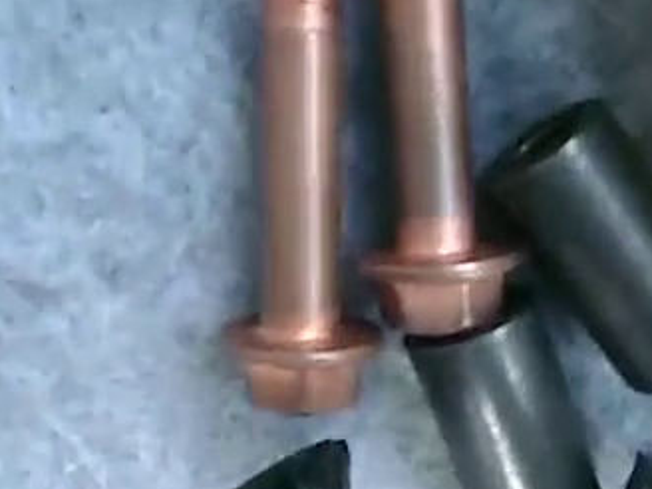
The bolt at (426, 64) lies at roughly 4.1in from the camera.
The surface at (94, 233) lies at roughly 4.7in from the camera.
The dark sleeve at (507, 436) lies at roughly 4.2in from the camera.
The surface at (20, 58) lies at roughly 4.5in from the camera.
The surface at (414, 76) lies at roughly 4.1in from the camera.
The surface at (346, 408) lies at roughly 4.9in from the camera.
